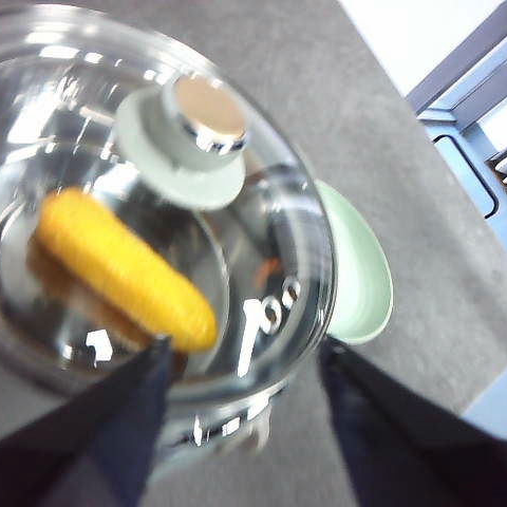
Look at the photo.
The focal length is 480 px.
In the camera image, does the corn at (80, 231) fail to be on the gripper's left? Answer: No.
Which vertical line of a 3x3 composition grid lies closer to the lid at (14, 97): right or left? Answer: Left.
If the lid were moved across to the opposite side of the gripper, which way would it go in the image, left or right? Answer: Right.
